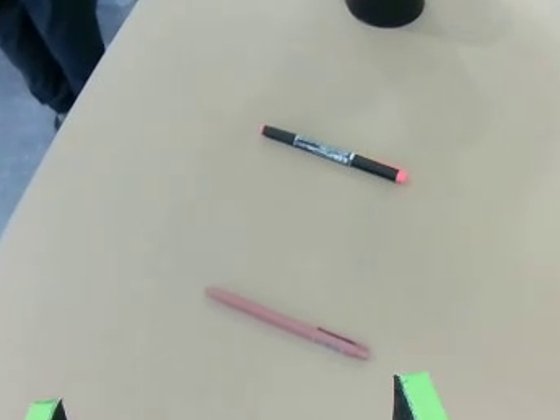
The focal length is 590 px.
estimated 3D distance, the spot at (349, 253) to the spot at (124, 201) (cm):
20.6
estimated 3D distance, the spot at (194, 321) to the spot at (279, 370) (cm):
8.1
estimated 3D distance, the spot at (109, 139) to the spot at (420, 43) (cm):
31.8
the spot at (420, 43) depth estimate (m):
0.559
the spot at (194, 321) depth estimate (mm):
474
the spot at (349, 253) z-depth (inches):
19.1
